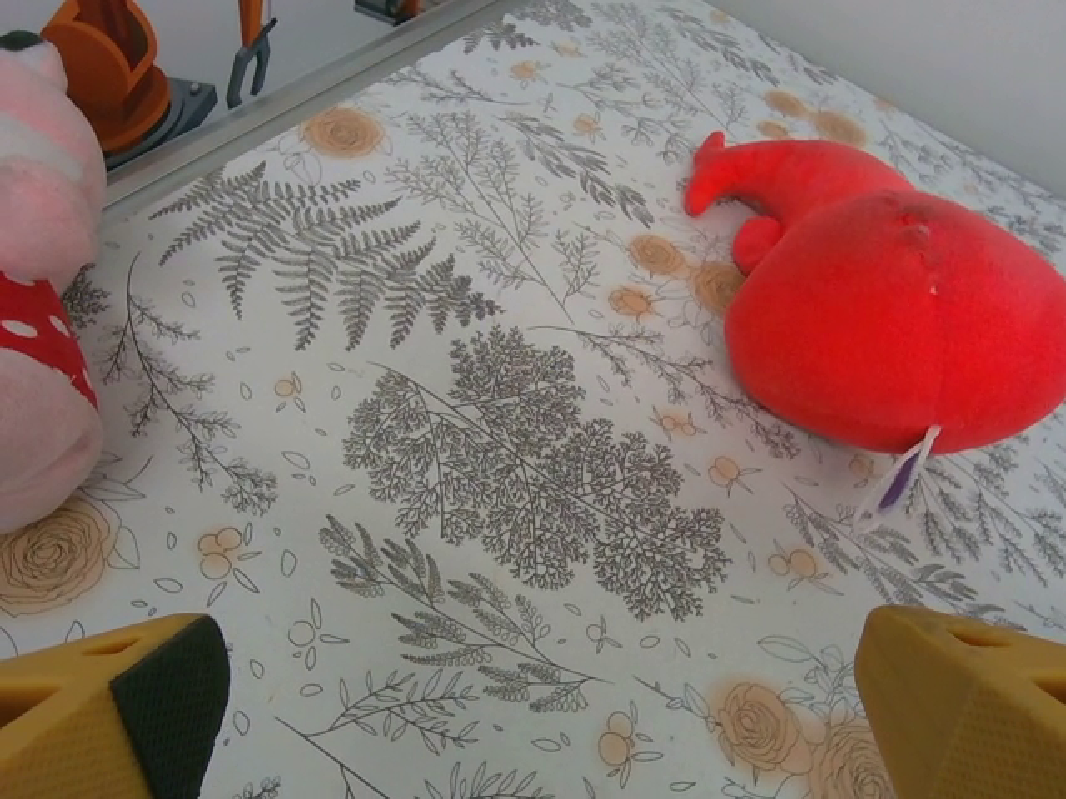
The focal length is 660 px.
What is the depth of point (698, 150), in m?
0.380
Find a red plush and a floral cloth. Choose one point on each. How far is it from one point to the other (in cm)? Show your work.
Red plush: at (893, 317), depth ~ 22.7 cm
Floral cloth: at (435, 433), depth ~ 25.9 cm
Offset in the image plane ~ 16.9 cm
Depth offset = 25.9 - 22.7 = 3.2 cm
Distance = sqrt(offset in the image plane**2 + depth offset**2) = sqrt(16.9**2 + 3.2**2) = 17.2 cm
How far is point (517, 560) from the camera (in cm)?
23.9
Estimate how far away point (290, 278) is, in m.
0.285
